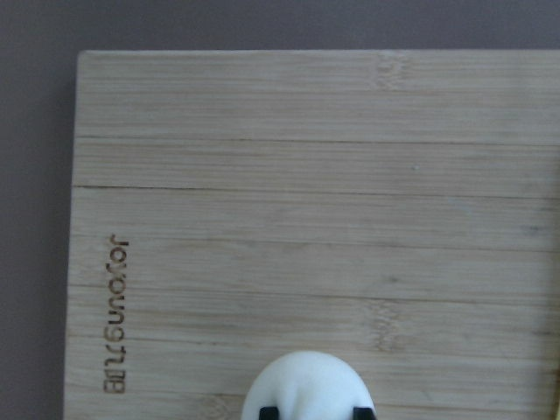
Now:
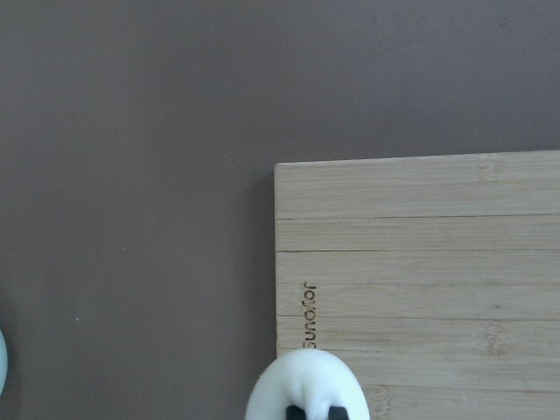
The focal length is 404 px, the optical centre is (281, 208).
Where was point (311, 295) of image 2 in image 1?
[120, 255]
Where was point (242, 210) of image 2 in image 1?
[38, 127]
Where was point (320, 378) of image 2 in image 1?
moved
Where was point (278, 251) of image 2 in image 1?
[75, 186]
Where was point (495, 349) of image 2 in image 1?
[387, 343]
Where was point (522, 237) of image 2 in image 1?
[436, 176]
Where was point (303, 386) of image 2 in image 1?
moved
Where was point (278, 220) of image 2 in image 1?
[78, 137]
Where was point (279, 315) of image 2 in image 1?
[71, 284]
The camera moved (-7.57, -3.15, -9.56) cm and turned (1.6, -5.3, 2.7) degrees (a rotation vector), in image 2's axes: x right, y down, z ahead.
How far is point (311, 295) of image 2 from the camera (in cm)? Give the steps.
Same point in image 1: (120, 255)
Lens distortion: small
Corrected for the turn = (120, 255) rotated by (-1.6, 5.3, -2.7) degrees = (164, 271)
Disparity in x = 164 - 311 = -147 px
Pixels from centre = 164 - 281 = -117 px
Depth = (focal length · move right - pixels from centre · move ahead) / disparity = (404 · (-7.57) - (-117) · (-9.56)) / (-147) = (-3058.28 - 1118.52) / (-147) = -4176.8 / (-147) = 28.4 cm
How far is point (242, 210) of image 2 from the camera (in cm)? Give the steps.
Same point in image 1: (38, 127)
Lens distortion: small
Corrected for the turn = (38, 127) rotated by (-1.6, 5.3, -2.7) degrees = (84, 152)
Disparity in x = 84 - 242 = -158 px
Pixels from centre = 84 - 281 = -197 px
Depth = (focal length · move right - pixels from centre · move ahead) / disparity = (404 · (-7.57) - (-197) · (-9.56)) / (-158) = (-3058.28 - 1883.32) / (-158) = -4941.6 / (-158) = 31.3 cm
